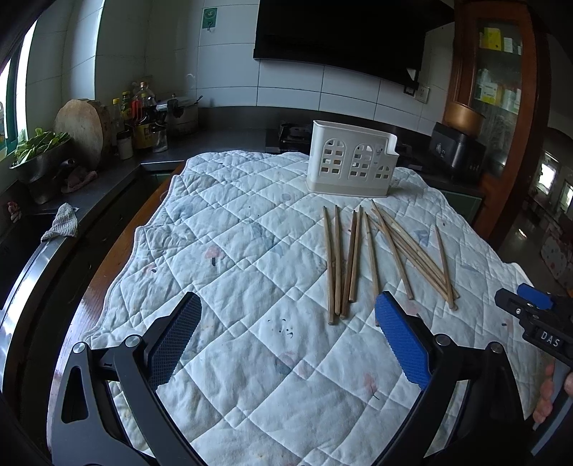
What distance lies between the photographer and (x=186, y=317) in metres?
0.09

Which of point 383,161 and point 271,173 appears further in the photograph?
point 271,173

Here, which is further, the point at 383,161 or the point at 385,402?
the point at 383,161

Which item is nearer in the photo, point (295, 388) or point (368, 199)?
point (295, 388)

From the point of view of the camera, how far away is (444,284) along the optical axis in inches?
10.35

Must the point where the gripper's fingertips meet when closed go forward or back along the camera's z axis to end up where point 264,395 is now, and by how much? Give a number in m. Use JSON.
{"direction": "forward", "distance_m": 0.021}

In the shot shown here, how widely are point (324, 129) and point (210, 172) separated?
0.962 feet

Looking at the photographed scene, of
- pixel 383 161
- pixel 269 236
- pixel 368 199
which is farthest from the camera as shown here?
pixel 368 199

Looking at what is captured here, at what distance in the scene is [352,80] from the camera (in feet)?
3.08

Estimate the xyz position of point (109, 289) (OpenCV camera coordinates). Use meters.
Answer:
(-0.231, 0.074, 0.207)

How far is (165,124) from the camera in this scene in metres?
0.69

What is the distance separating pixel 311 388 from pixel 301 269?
15.1cm

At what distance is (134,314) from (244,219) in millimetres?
226

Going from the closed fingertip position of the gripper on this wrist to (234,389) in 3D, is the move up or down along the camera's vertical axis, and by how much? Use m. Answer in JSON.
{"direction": "down", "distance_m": 0.103}

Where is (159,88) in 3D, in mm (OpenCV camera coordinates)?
(-700, -773, 852)

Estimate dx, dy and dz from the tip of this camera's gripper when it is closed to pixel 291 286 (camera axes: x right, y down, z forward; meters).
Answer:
(0.003, 0.030, 0.125)

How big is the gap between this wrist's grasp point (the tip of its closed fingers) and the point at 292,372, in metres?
0.10

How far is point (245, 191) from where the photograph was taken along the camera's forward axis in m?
0.44

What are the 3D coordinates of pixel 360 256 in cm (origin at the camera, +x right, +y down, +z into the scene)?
(10.4, 3.5, 30.9)

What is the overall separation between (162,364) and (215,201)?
36.3cm

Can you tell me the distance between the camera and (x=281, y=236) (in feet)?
1.08

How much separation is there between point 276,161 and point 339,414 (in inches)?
22.50

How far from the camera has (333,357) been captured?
7.36 inches

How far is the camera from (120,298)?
0.667ft

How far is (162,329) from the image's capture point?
0.238 feet

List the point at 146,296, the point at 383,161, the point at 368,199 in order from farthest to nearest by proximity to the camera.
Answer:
the point at 368,199 > the point at 383,161 > the point at 146,296

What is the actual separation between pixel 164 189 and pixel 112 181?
257 millimetres
